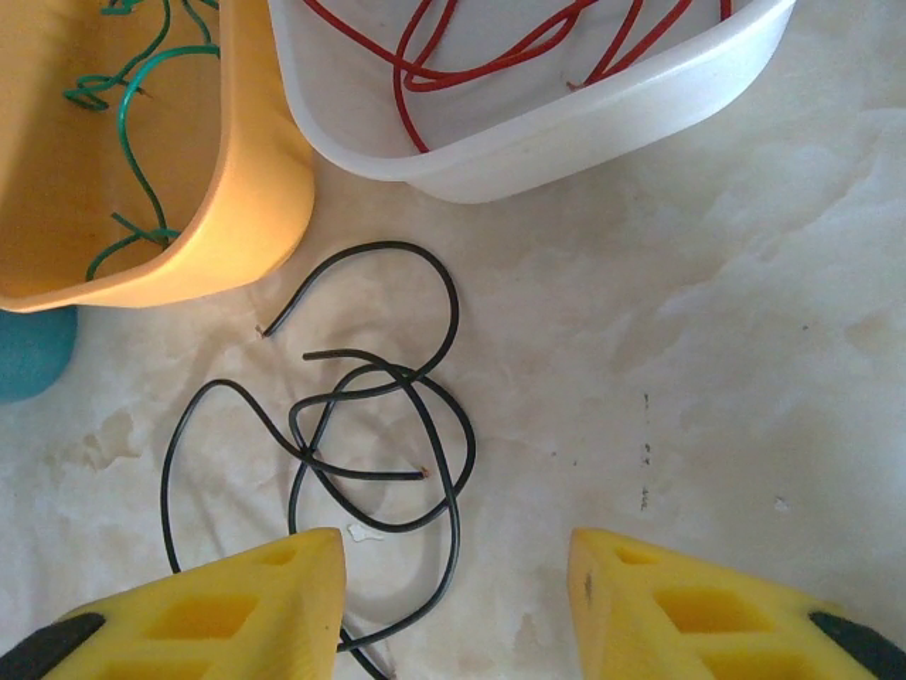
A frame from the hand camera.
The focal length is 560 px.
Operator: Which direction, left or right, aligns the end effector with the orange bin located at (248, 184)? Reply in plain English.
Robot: Relative to the end effector, the orange bin located at (248, 184) falls on the left.
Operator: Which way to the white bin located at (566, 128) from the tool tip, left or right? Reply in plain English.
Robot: Compared with the jaws, the white bin located at (566, 128) is off to the right.
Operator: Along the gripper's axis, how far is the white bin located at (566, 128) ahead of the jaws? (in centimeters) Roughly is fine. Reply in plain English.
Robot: For the fingertips to be even with the white bin located at (566, 128), the arm must advance 9 centimeters.
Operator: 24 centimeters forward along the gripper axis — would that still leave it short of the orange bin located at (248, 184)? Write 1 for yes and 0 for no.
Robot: 0
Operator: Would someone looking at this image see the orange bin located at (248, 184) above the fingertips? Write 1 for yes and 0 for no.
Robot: 1.
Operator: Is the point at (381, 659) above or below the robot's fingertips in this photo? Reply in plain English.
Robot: In the photo, the point at (381, 659) is below the robot's fingertips.
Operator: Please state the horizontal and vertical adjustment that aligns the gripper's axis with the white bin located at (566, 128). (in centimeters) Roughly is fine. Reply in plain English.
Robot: To line the gripper up with the white bin located at (566, 128) in its own frame, it should move 3 centimeters right and 6 centimeters up.
